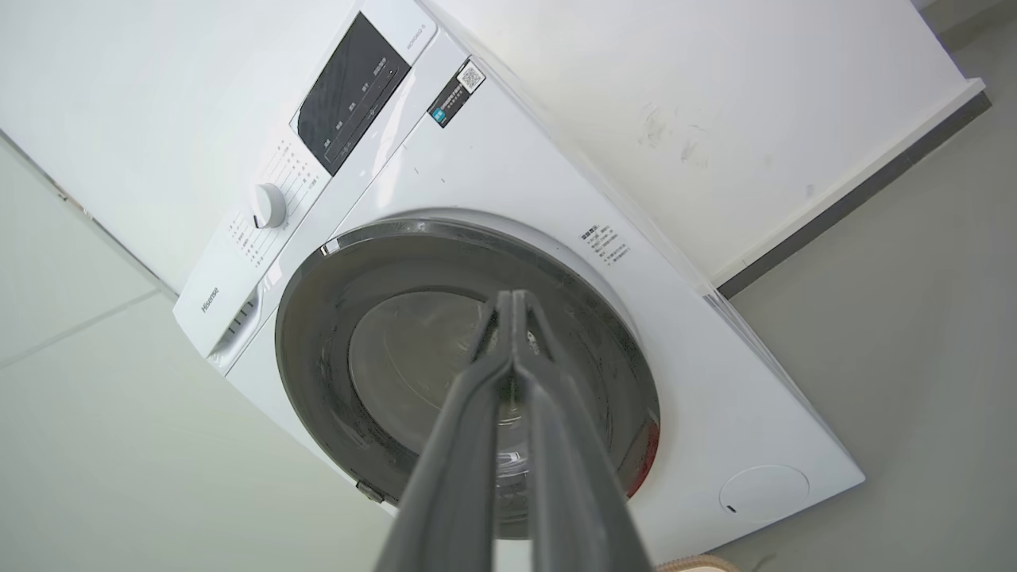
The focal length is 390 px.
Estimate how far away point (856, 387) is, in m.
0.60
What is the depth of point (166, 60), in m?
1.03
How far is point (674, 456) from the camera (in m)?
0.52
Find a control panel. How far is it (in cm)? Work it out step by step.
Location: (349, 90)
Endpoints: (308, 148), (385, 39)
Apparent size = sqrt((385 - 308)^2 + (148 - 39)^2) = 133 px
Real size ≈ 14.9 cm
Distance = focal length * real size / apparent size = 390 * 14.9 / 133 = 43.7 cm
